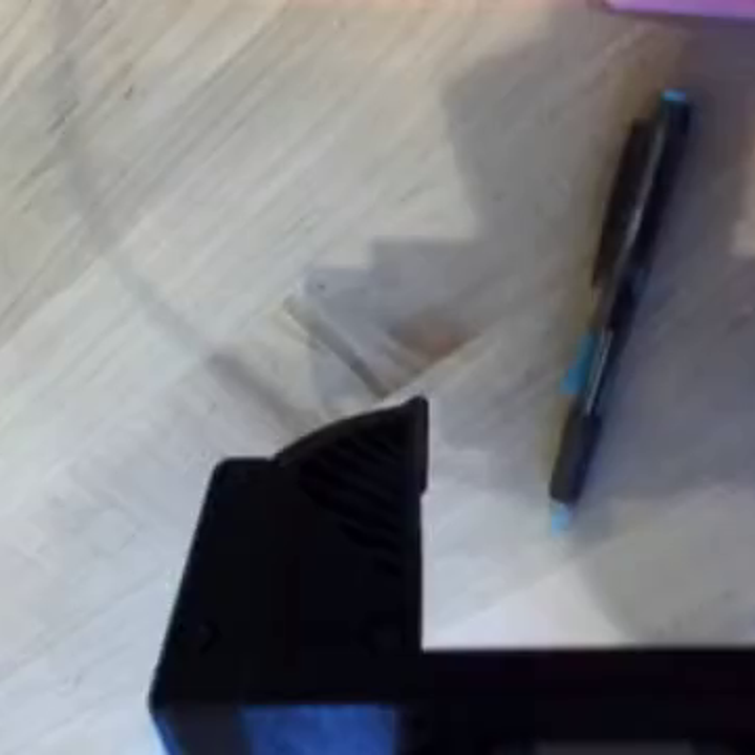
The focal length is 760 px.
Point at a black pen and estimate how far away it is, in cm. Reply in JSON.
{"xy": [655, 145], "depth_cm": 21.1}
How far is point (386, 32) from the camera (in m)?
0.21
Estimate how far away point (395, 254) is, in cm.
23.7
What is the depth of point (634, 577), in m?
0.28
